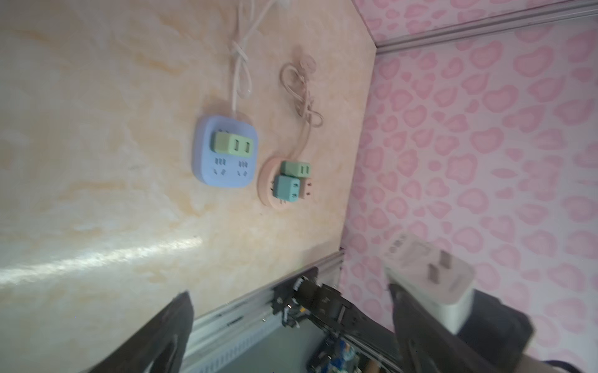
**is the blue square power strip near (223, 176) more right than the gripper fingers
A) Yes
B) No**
B

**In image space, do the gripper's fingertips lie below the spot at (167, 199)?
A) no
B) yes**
B

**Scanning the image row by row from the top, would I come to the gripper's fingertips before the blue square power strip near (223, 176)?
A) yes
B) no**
B

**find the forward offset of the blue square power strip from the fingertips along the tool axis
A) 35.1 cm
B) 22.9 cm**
B

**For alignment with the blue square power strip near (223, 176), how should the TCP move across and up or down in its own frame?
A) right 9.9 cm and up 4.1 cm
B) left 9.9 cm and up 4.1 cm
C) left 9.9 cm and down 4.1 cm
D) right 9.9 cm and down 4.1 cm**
C

